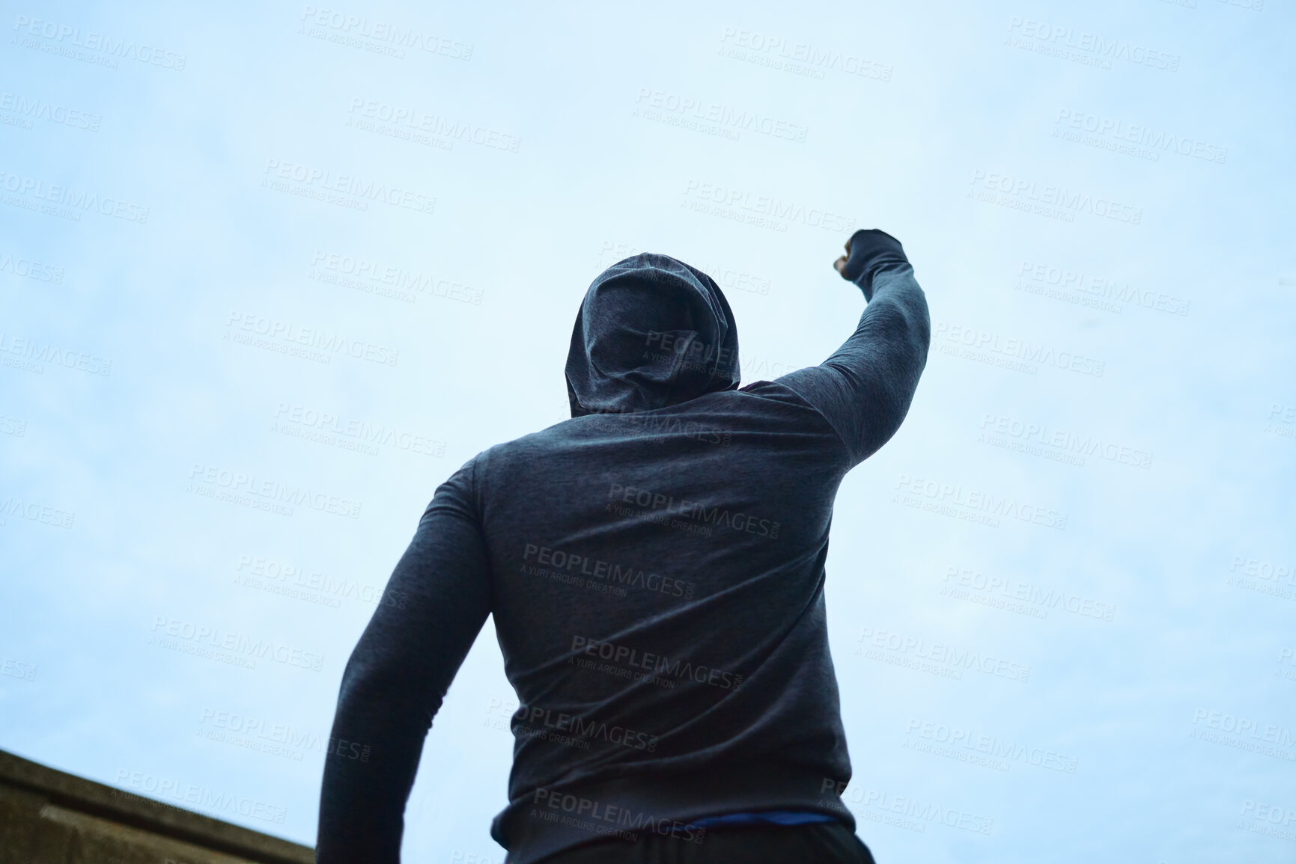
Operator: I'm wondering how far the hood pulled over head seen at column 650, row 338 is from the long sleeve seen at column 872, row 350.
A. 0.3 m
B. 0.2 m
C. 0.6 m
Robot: A
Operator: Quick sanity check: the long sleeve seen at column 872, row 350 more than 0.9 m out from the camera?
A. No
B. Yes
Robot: B
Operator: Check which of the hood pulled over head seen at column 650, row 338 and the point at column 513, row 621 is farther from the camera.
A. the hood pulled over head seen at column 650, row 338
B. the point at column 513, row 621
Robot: A
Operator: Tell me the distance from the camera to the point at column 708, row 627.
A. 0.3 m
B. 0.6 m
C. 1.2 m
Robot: C
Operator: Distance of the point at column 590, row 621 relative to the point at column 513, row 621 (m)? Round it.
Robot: 0.1 m
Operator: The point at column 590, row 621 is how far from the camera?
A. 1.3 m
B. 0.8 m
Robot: A
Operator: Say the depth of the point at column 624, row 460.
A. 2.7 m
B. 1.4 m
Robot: B
